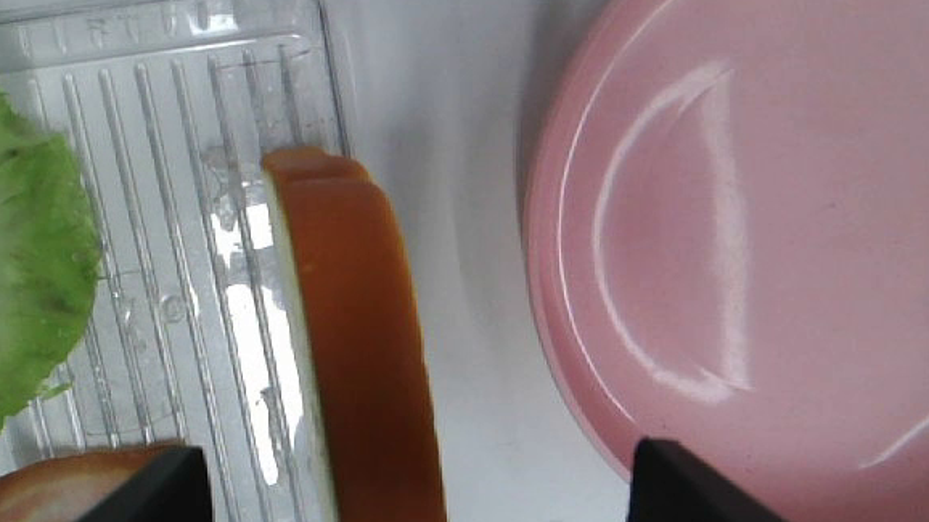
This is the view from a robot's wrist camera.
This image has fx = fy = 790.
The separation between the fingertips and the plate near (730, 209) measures 19 centimetres.
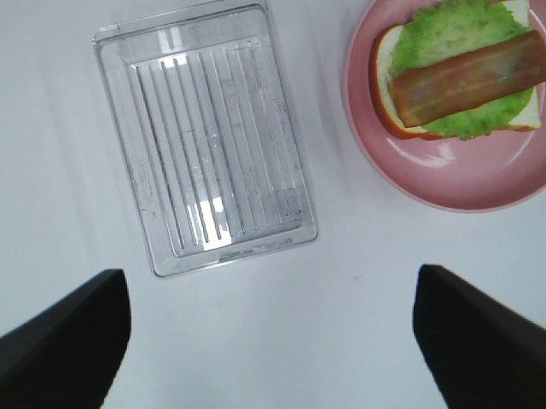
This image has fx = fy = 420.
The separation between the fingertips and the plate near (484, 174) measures 31 centimetres.
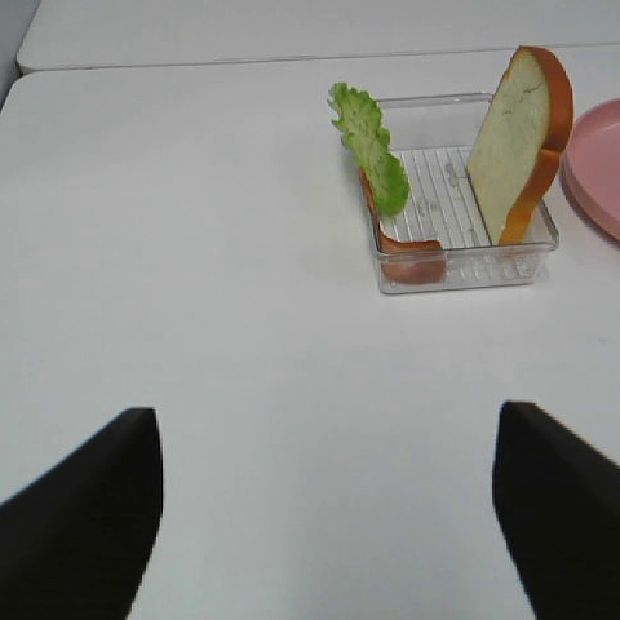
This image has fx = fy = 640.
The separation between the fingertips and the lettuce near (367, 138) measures 44 centimetres.
